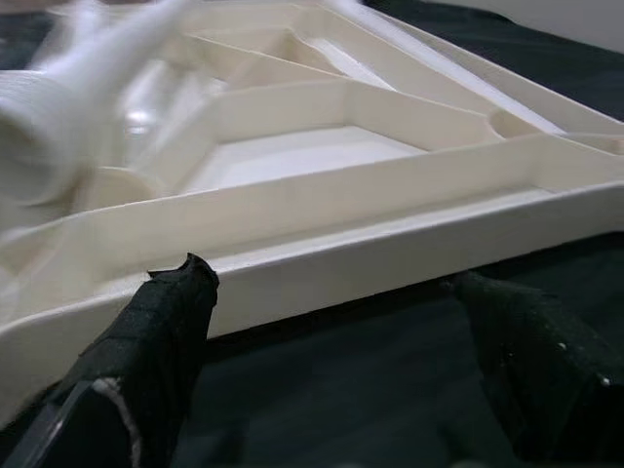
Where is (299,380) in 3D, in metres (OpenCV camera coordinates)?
(-0.006, 0.054, 0.145)

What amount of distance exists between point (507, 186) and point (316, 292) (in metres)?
0.14

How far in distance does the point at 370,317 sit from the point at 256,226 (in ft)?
0.22

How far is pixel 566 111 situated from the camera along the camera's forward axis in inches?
9.46

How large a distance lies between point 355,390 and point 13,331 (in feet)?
0.35

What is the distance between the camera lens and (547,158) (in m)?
0.21

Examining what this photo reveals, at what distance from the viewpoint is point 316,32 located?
388 millimetres

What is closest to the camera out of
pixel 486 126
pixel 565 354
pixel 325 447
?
pixel 565 354

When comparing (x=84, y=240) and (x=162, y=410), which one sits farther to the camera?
(x=84, y=240)

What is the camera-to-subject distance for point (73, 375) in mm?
57

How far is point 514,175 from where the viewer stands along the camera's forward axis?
0.710 ft

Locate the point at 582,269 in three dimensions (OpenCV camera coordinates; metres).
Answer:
(0.124, 0.017, 0.182)

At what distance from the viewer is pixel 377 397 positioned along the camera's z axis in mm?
141

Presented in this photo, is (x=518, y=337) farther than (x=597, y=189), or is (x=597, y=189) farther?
(x=597, y=189)

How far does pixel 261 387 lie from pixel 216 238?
0.07m

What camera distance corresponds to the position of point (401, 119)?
25.9 cm

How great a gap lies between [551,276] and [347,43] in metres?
0.27

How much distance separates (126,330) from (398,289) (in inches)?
5.06

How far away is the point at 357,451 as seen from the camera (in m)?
0.13

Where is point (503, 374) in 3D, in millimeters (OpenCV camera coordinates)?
(39, 29, 81)

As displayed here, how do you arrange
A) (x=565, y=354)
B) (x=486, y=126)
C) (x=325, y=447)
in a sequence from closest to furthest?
(x=565, y=354) < (x=325, y=447) < (x=486, y=126)

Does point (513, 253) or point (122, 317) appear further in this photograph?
point (513, 253)

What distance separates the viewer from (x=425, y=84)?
28.3 centimetres
